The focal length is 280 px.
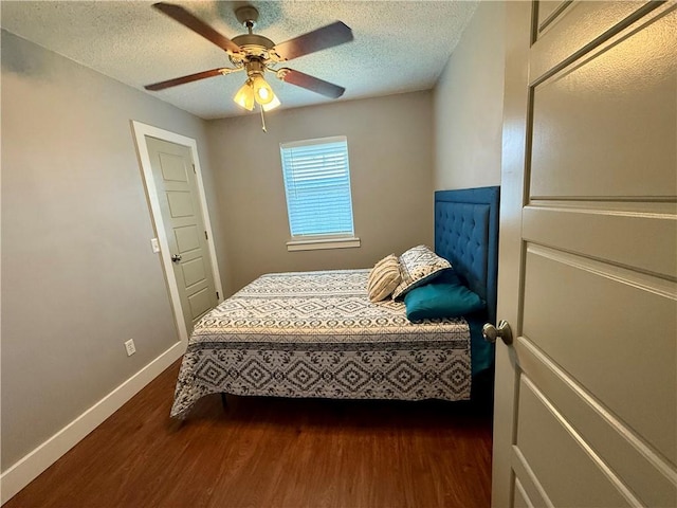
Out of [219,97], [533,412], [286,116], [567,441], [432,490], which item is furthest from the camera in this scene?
[286,116]

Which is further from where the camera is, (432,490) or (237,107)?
(237,107)

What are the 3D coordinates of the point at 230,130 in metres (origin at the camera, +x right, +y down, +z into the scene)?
(-1.31, -1.49, 3.37)

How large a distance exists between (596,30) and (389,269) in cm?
171

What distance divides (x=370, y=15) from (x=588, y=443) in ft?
6.97

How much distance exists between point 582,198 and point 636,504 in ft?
1.78

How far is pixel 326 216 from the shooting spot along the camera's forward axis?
3.49 m

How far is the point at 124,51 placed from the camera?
184cm

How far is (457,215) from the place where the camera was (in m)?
2.04

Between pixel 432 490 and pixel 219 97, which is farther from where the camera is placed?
pixel 219 97

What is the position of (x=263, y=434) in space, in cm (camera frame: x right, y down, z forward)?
(-47, 113, 175)

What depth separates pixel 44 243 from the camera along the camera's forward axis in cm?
168

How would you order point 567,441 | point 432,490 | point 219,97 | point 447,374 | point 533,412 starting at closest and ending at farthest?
point 567,441 < point 533,412 < point 432,490 < point 447,374 < point 219,97

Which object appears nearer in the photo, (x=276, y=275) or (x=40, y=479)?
(x=40, y=479)

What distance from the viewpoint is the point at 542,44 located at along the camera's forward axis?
25.6 inches

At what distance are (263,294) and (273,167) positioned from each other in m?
1.73

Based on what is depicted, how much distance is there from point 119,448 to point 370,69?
3279 millimetres

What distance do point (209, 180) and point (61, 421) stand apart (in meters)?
2.58

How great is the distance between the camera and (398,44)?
2016 millimetres

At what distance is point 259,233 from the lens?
3.62m

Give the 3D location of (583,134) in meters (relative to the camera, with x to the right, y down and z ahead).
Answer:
(0.48, -0.23, 0.55)

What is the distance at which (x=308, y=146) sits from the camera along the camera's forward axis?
3324 mm

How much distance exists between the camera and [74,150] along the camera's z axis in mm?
1872
